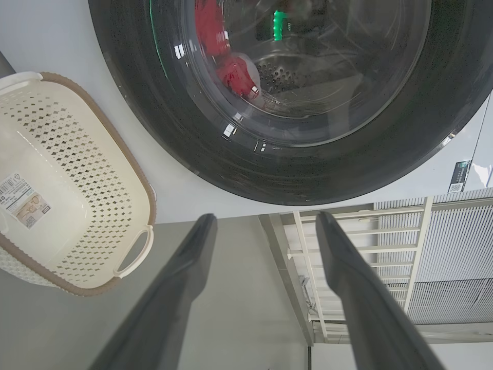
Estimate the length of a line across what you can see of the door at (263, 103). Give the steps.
Physical size: about 47.8 cm
Endpoints: (127, 103), (481, 103)
Size in pixels = 481 - 127 = 354 px
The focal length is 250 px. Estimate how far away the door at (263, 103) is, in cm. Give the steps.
Depth = focal length * physical size / size in pixels = 250 * 47.8 / 354 = 33.8 cm
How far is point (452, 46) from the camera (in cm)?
28.6
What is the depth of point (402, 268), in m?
2.132
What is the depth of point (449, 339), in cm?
282.7
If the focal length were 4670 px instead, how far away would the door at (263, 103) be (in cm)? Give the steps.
Depth = focal length * physical size / size in pixels = 4670 * 47.8 / 354 = 630.6 cm
